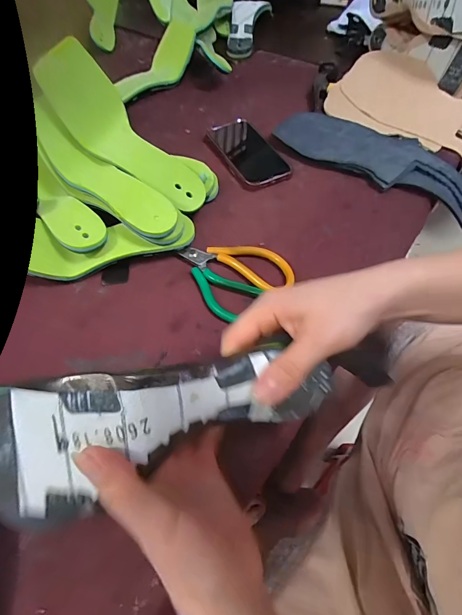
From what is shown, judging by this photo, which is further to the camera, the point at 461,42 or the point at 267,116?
the point at 267,116

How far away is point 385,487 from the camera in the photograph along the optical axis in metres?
0.361

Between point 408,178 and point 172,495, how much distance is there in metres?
0.484

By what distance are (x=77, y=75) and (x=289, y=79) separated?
1.474 ft

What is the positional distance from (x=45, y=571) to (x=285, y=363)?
23.5 cm

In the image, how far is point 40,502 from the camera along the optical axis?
0.654 ft

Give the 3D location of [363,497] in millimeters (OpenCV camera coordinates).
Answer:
(143, 206, 370)

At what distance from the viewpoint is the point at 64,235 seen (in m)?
0.389

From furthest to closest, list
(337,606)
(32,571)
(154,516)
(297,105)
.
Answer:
(297,105) → (337,606) → (32,571) → (154,516)

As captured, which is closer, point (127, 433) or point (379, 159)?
point (127, 433)

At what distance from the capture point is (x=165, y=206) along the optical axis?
1.274 ft

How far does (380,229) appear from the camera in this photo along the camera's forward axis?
1.467 ft

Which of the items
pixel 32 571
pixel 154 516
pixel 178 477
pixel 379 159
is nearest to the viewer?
pixel 154 516

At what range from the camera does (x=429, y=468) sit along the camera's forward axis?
1.099 feet

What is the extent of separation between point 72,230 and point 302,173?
31.7 cm

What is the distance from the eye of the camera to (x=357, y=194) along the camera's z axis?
0.472 meters

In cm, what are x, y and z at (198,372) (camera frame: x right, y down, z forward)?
(-2.0, 4.1, 21.2)

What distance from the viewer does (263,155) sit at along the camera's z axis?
50.6 cm

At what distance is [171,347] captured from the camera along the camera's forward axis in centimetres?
35.6

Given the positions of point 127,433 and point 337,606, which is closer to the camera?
point 127,433

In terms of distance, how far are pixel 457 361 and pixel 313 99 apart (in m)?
0.483

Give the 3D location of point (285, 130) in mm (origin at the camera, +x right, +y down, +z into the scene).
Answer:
(82, -268, 518)

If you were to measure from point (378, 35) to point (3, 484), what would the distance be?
83.7 centimetres
